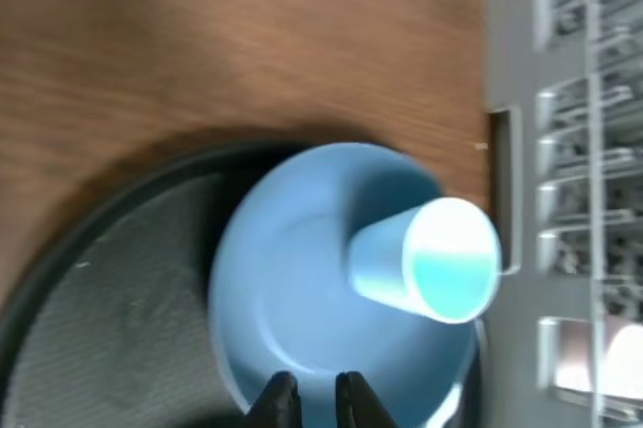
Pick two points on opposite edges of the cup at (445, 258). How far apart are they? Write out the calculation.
Actual size ≈ 9.8 cm
Edges: (359, 232), (499, 275)
Apparent size = sqrt((499 - 359)^2 + (275 - 232)^2) = 146 px
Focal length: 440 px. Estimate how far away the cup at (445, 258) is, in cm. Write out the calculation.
Depth = focal length * actual size / apparent size = 440 * 9.8 / 146 = 29.5 cm
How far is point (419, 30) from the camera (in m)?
0.388
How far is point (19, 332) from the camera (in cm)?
23.0
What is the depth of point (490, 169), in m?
0.423
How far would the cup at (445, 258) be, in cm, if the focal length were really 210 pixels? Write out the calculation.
Depth = focal length * actual size / apparent size = 210 * 9.8 / 146 = 14.1 cm
